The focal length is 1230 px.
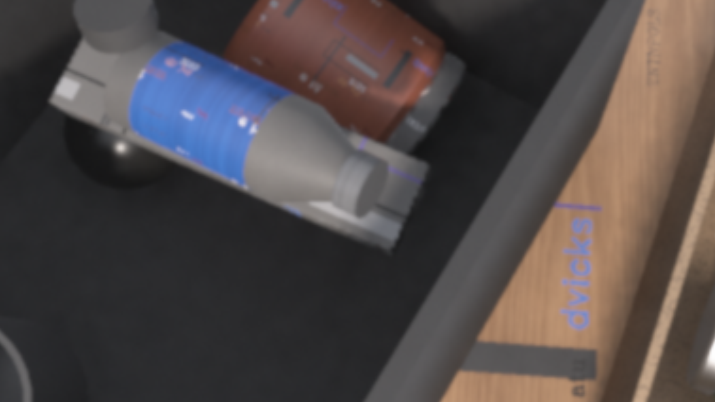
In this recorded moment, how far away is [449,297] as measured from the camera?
49.3 cm

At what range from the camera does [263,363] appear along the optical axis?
70.9cm

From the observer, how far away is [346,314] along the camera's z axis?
2.351 ft

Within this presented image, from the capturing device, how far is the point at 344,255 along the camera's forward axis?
728 mm

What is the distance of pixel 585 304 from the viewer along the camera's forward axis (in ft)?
2.348

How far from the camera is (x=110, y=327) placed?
719 millimetres
